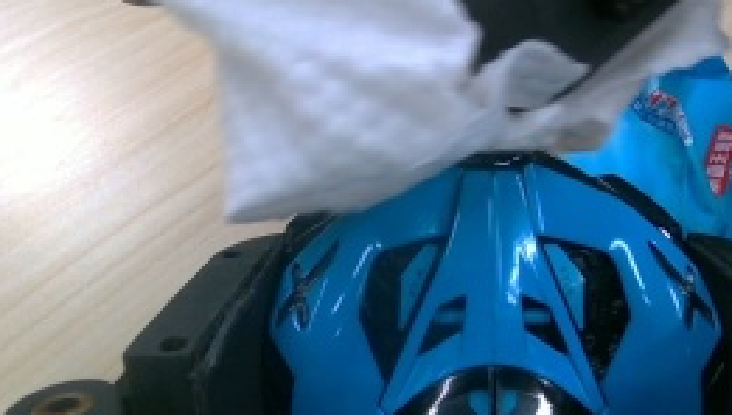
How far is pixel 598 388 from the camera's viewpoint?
0.072 meters

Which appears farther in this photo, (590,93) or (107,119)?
(107,119)

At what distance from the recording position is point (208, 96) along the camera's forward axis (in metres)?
0.322

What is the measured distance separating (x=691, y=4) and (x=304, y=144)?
6.2cm

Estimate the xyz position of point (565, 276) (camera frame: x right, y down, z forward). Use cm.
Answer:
(2.5, 0.9, 7.5)

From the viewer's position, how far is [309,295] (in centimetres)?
8.2

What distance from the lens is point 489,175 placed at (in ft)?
0.263

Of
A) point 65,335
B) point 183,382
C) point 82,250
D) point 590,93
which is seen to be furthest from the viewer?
point 82,250

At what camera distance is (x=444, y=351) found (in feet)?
0.246

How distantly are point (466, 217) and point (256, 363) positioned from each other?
34 mm

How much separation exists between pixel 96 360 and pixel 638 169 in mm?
206

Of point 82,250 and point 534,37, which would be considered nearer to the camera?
point 534,37

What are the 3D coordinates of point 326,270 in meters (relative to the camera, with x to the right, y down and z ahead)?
(-0.005, 0.009, 0.083)

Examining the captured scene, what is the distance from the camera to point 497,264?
76 millimetres

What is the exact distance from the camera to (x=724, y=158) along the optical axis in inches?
8.98

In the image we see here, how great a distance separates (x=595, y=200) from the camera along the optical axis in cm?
7.9

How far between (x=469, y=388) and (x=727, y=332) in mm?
36
